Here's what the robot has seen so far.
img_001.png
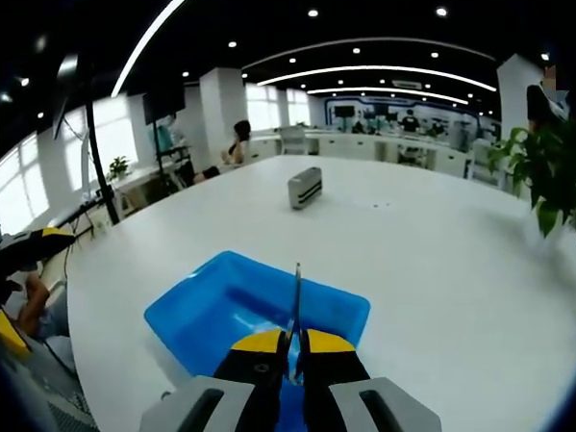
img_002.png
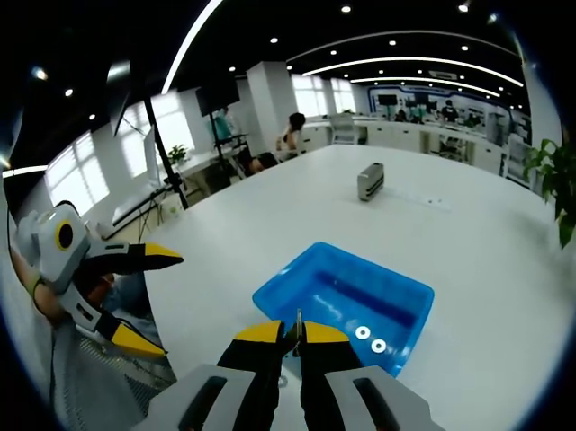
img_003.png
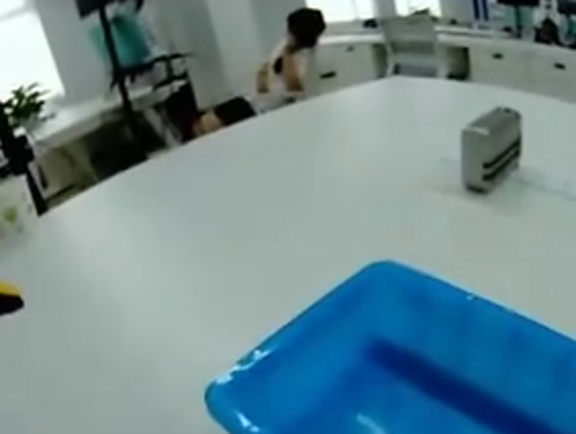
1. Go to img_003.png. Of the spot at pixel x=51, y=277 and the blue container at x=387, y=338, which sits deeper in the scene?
spot at pixel x=51, y=277
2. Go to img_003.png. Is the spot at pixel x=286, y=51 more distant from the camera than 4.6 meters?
no
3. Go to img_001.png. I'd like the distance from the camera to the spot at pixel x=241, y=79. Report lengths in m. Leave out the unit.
3.47
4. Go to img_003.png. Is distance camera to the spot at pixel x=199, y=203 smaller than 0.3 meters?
no
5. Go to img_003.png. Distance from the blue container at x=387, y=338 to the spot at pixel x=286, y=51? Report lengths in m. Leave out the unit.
2.06
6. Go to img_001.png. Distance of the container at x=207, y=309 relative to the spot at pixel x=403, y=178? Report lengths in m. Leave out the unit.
0.70
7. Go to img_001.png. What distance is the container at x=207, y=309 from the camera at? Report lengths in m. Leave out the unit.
0.20
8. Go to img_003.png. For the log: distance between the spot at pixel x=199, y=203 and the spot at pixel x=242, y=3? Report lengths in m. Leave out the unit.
3.68
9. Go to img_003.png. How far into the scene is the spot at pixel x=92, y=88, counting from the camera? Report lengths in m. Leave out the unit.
3.94
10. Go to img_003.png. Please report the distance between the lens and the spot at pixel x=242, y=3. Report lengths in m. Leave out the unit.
3.58
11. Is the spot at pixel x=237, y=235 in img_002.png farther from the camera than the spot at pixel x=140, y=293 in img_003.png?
yes
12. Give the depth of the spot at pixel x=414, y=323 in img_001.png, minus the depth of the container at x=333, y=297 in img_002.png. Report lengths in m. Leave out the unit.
-0.08
